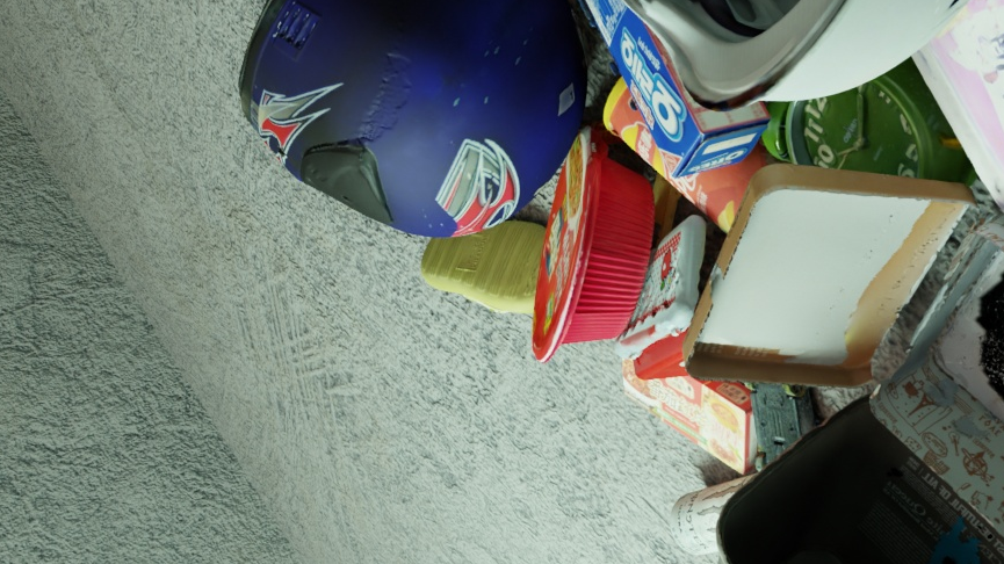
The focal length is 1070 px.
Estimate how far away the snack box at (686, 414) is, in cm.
94.6
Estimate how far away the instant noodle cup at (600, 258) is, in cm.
86.2
